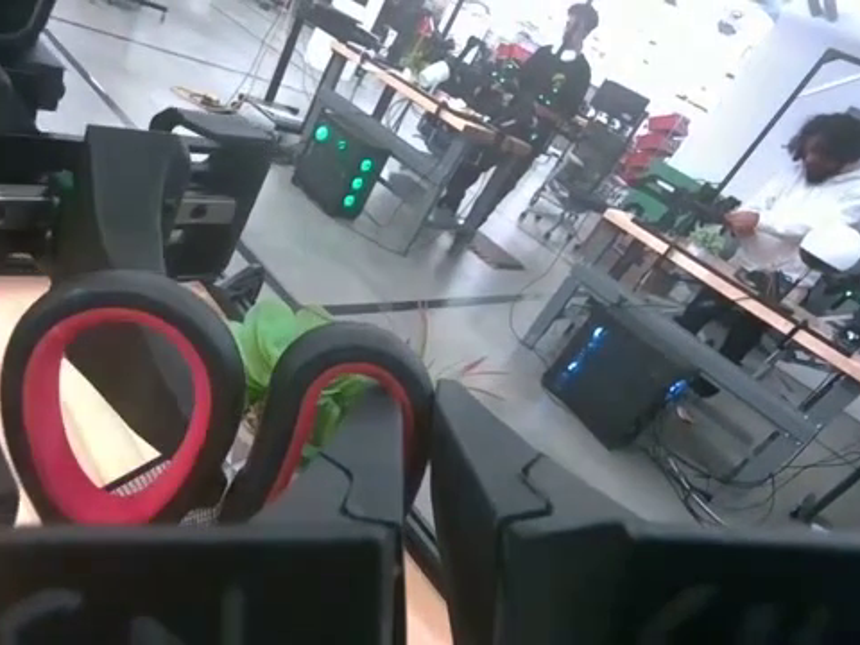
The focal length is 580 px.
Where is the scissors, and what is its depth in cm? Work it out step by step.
Position in the image: (101, 298)
Edges: (0, 397), (244, 397)
Span in the image = 244 - 0 = 244 px
True span ≈ 4.0 cm
Depth = focal length · true span / span in the image = 580 · 4.0 / 244 = 9.5 cm
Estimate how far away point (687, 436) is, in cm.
302.0
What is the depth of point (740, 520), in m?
2.561
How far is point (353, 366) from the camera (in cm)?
10.3
